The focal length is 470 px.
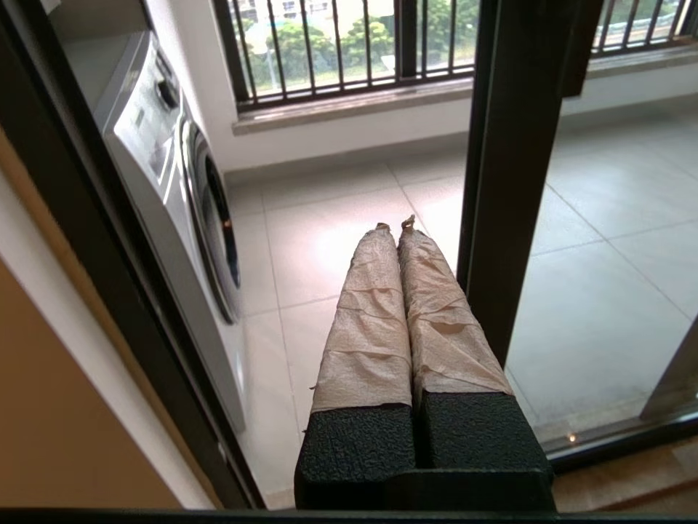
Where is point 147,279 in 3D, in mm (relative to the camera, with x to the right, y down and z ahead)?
(-212, 19, 501)

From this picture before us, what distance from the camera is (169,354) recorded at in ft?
1.802

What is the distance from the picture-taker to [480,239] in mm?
551

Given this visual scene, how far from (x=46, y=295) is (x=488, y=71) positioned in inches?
16.99

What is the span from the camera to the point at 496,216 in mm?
534

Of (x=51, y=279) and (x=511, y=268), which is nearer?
(x=51, y=279)

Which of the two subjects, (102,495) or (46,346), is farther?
(102,495)

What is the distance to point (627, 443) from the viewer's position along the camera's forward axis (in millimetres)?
1048

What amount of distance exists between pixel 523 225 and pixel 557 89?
15.9 cm

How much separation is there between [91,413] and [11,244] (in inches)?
7.34

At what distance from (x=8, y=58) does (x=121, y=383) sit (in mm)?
320

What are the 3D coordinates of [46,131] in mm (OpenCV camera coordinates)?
(-235, -102, 369)

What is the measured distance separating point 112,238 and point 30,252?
7.4 centimetres

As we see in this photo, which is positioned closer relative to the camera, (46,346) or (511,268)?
(46,346)

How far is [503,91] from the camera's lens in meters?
0.438

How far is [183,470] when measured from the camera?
2.128 feet

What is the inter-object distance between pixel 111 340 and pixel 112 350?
10mm

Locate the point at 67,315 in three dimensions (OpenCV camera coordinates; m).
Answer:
(-0.246, 0.047, 0.413)

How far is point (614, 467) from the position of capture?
3.474ft

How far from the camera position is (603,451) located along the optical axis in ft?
3.415

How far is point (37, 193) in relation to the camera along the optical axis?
39.6 cm
